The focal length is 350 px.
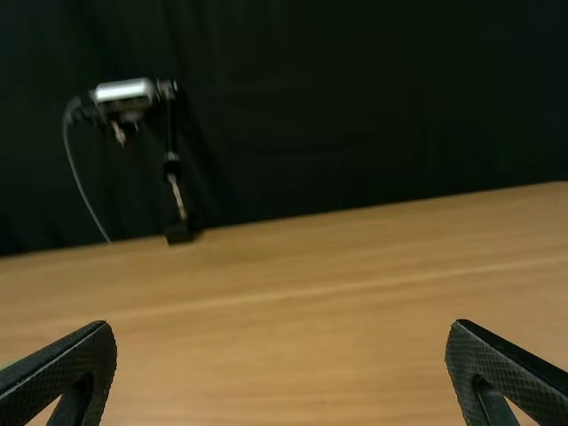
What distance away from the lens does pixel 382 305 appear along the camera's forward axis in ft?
1.267

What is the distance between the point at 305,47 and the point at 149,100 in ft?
1.026

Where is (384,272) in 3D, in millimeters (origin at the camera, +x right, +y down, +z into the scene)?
(138, 74, 446)

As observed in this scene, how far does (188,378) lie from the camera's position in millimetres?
336

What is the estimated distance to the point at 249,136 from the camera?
70.4 cm

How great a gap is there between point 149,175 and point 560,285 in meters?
0.700

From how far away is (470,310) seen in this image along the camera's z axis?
35.7 centimetres

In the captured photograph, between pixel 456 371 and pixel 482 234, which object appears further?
pixel 482 234

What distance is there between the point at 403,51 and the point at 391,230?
33.8 centimetres

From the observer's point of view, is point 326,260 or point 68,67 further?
point 68,67

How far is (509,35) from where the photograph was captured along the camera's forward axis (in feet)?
1.986

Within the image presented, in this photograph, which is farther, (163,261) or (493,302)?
(163,261)

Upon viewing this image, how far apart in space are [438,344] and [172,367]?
264 millimetres

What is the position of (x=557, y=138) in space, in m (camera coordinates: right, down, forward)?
(0.544, -0.148, 0.663)

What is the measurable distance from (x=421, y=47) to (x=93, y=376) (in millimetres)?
709

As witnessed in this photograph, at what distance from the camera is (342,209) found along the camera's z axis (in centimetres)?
74.6

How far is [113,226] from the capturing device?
2.567 ft

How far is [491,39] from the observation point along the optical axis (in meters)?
0.610

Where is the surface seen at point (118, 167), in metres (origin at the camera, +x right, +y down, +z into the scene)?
(-0.339, -0.101, 0.727)

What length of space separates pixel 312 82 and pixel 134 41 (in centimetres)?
34.9

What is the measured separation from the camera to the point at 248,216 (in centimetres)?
77.0

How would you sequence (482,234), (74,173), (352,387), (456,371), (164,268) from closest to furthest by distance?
(456,371)
(352,387)
(482,234)
(164,268)
(74,173)

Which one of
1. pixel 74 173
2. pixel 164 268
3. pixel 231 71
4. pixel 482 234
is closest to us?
pixel 482 234
